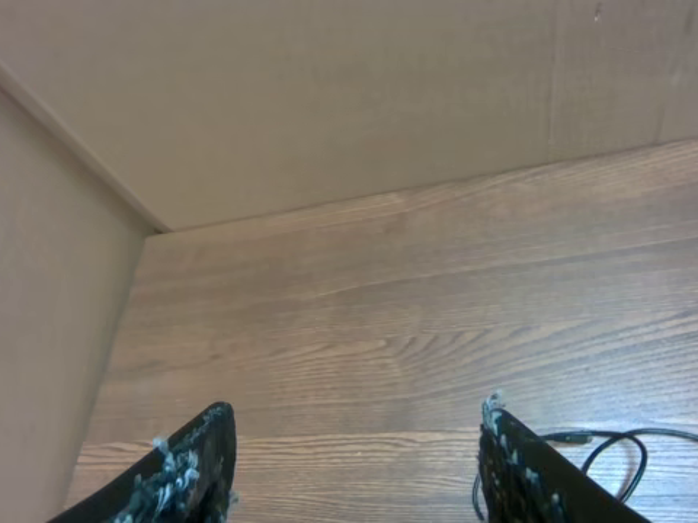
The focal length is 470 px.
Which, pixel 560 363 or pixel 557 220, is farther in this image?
pixel 557 220

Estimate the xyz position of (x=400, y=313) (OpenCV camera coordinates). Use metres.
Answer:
(0.072, 0.071, 0.655)

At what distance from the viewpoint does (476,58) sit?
567mm

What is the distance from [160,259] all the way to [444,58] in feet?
1.970

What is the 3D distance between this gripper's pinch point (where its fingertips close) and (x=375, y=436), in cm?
51.6

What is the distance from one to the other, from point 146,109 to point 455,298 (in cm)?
50.2

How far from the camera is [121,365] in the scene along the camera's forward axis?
2.529 feet

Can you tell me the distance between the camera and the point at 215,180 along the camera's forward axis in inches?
30.80

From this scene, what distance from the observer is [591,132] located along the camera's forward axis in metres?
0.650

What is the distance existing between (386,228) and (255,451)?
37.0 cm

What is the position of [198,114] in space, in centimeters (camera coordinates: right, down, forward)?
(-21.0, -20.6, 66.6)

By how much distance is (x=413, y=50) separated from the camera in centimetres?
56.3

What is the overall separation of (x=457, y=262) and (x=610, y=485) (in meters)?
0.322

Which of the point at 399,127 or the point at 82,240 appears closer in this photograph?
the point at 399,127

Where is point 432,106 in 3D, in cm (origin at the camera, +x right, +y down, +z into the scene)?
(11.3, -20.8, 63.1)

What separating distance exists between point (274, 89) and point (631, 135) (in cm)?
50.1

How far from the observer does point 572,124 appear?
0.640 meters

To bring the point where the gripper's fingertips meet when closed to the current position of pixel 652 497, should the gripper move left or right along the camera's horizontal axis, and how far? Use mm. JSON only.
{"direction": "right", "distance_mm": 300}

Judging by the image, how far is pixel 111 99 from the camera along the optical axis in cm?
65.5

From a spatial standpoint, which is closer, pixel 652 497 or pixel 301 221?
pixel 652 497

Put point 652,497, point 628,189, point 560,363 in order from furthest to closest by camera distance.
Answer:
point 628,189, point 560,363, point 652,497

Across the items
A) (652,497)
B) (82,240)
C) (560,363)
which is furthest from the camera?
(82,240)

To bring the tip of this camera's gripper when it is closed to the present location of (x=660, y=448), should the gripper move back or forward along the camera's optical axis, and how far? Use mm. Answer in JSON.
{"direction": "forward", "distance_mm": 378}

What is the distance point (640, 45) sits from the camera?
21.18 inches

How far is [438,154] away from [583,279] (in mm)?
270

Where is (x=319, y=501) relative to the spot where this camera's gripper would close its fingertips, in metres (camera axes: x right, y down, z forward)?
(-0.037, 0.252, 0.465)

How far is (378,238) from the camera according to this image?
2.410 ft
